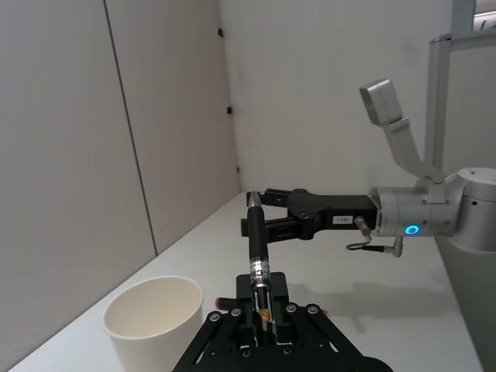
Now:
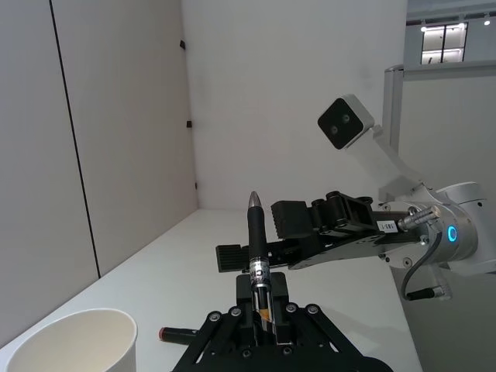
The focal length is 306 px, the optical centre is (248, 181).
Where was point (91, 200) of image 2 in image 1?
[146, 185]
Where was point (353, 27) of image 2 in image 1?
out of view
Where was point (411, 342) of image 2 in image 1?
[461, 315]
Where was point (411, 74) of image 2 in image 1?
[460, 42]
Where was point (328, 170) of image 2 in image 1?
[369, 149]
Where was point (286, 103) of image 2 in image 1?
[325, 83]
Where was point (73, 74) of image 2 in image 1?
[126, 70]
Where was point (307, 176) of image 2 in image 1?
[348, 156]
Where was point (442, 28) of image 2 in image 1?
out of view
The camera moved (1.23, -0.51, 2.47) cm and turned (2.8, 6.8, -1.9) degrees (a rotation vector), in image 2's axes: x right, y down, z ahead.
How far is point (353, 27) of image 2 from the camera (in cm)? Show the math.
In image 1: out of view, so can't triangulate
Estimated depth ≈ 69.5 cm
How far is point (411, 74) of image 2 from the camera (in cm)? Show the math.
In image 1: (460, 42)
Lens distortion: small
Corrected for the turn = (460, 42) rotated by (-2.8, -6.8, 1.9) degrees = (410, 74)
Shift in x = 410 − 411 = -1 px, too small to triangulate
Estimated depth ≈ 68.6 cm
